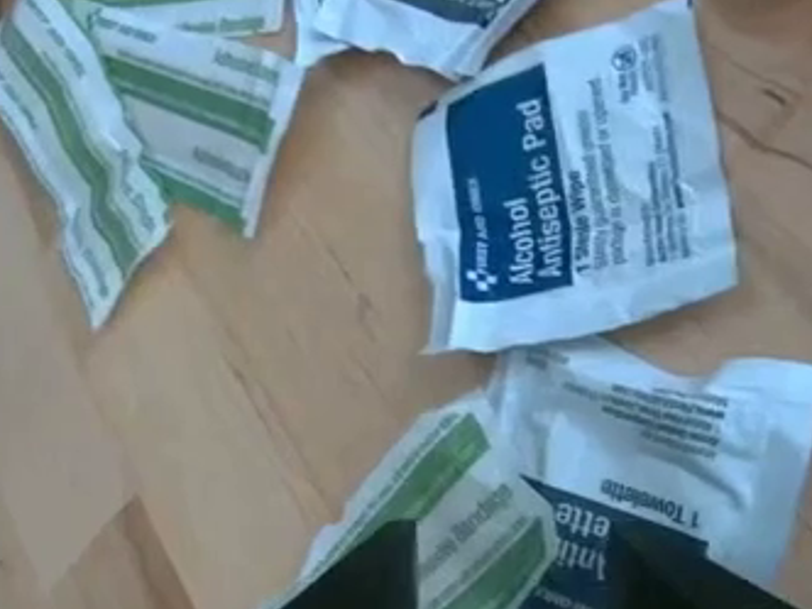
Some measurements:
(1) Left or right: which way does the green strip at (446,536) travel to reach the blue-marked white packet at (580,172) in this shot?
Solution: Right
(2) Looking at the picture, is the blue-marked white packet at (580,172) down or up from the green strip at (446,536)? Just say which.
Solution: Up
